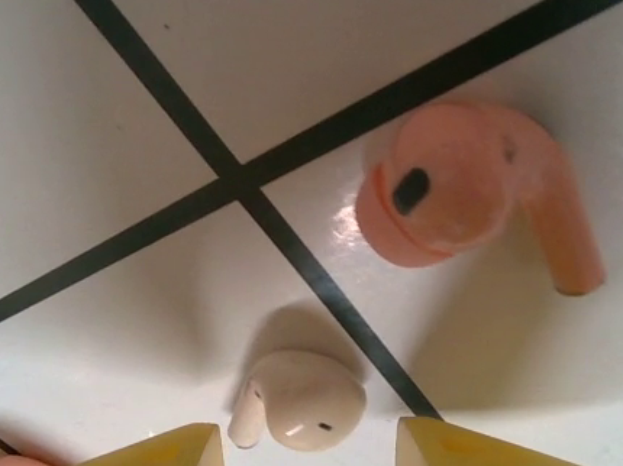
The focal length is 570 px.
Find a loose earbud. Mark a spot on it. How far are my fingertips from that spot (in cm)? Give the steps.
Where the fingertips would meet: at (307, 451), depth ≈ 9.3 cm
Loose earbud: at (299, 397), depth ≈ 9.1 cm
Ahead = object depth - fingertip depth = 9.1 - 9.3 = -0.2 cm
Right of the fingertips ≈ -0.1 cm
Down from the fingertips ≈ -0.9 cm
Straight-line distance = √(ahead² + right² + down²) = √((-0.2)² + (-0.1)² + (-0.9)²) = 0.9 cm
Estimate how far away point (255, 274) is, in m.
0.085
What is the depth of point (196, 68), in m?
0.067
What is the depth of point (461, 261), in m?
0.076
